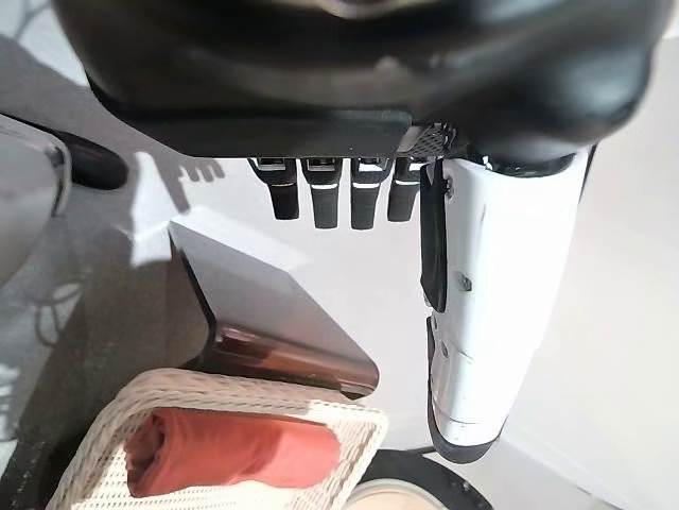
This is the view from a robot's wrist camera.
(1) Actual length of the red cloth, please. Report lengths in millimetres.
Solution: 219
